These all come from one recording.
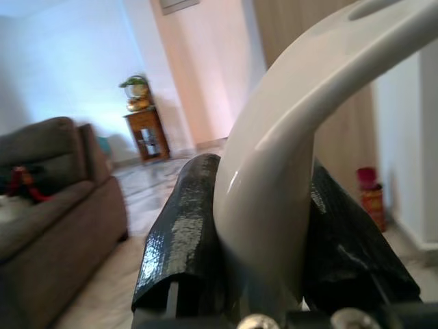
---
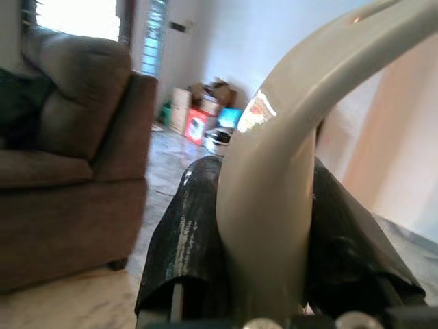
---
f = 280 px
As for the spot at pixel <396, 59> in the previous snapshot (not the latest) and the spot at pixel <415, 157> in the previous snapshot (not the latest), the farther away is the spot at pixel <415, 157> in the previous snapshot (not the latest).
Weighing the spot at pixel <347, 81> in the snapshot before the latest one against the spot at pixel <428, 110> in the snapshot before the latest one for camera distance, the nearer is the spot at pixel <347, 81> in the snapshot before the latest one.
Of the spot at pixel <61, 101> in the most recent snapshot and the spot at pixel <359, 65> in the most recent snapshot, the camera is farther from the spot at pixel <61, 101> in the most recent snapshot.
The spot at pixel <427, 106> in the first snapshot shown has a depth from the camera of 85.3 centimeters.
